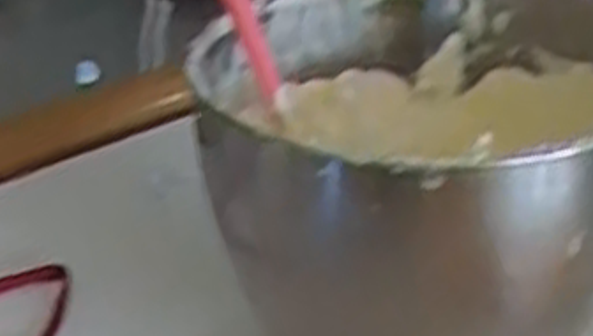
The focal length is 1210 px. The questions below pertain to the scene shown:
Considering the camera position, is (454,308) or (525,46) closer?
(454,308)

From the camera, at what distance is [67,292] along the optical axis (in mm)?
846

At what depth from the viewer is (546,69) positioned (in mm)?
725

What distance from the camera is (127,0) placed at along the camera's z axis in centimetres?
169.1

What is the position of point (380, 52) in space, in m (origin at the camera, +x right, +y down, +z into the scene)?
(0.053, -0.073, 0.775)

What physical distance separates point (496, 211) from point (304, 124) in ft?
0.440

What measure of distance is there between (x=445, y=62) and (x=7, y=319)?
33.1 cm

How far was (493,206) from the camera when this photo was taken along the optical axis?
0.567 meters

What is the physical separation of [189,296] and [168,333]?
0.120 ft

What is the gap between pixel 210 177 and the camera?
2.194 feet

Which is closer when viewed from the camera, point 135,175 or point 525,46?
point 525,46

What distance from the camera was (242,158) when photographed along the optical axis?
634 millimetres

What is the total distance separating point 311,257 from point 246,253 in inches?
2.68

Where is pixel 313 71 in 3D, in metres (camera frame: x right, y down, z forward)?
(0.010, -0.059, 0.748)

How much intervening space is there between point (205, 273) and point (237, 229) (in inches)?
5.39

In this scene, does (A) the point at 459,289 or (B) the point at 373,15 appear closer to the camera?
(A) the point at 459,289

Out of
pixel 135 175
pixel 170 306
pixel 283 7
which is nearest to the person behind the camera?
pixel 283 7

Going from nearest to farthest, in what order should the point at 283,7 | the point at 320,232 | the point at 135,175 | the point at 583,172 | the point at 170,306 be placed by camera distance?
1. the point at 583,172
2. the point at 320,232
3. the point at 283,7
4. the point at 170,306
5. the point at 135,175

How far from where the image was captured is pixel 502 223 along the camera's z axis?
0.571 metres

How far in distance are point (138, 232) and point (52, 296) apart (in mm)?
96

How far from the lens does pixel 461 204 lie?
0.569m

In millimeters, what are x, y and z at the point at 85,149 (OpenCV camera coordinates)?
(-191, -17, 1089)

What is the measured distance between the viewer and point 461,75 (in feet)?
2.443
